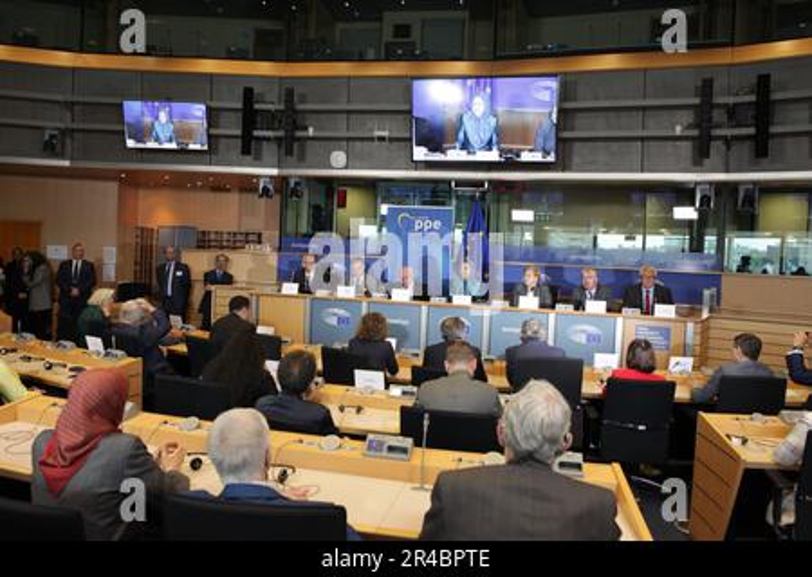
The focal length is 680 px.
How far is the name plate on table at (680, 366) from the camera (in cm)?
627.7
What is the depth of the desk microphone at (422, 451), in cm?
309.6
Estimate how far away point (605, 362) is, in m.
6.520
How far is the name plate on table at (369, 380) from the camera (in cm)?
508.2
